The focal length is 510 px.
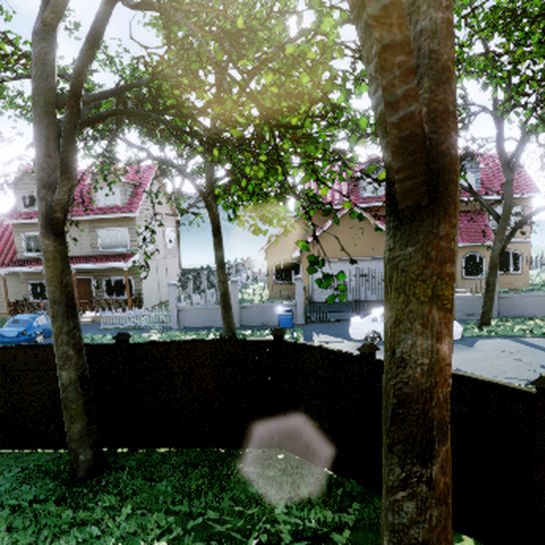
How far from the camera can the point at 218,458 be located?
9.84 m

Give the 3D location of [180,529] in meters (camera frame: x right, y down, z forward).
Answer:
(-1.38, 3.89, 7.20)

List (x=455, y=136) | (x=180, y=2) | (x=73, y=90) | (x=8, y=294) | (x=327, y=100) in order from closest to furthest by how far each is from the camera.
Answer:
(x=455, y=136), (x=327, y=100), (x=73, y=90), (x=180, y=2), (x=8, y=294)

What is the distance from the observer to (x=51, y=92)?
30.6 feet

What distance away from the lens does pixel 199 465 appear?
31.5ft

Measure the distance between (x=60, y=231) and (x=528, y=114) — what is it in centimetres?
925

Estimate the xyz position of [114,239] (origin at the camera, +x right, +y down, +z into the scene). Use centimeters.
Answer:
(-974, -186, 3173)

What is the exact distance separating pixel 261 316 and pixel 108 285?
37.1 feet

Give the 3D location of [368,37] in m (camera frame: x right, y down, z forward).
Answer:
(0.49, -1.18, 2.74)

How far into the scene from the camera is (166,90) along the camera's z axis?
1331 centimetres

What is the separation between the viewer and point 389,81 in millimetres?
2765

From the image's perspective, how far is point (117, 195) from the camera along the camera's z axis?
3150 centimetres

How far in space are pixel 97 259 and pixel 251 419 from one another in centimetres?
2288

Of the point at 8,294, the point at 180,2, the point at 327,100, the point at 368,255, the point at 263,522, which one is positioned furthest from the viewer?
the point at 8,294

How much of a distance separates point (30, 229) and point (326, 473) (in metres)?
28.8

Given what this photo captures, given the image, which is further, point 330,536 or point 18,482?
point 18,482

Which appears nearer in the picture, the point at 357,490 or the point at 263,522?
the point at 263,522

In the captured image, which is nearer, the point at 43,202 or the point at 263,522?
the point at 263,522

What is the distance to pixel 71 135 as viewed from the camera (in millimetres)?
8890

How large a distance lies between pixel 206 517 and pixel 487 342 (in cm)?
1604

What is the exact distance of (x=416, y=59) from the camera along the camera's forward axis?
119 inches

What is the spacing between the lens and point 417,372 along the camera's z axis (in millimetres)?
2986

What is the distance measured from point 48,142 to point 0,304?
2872cm
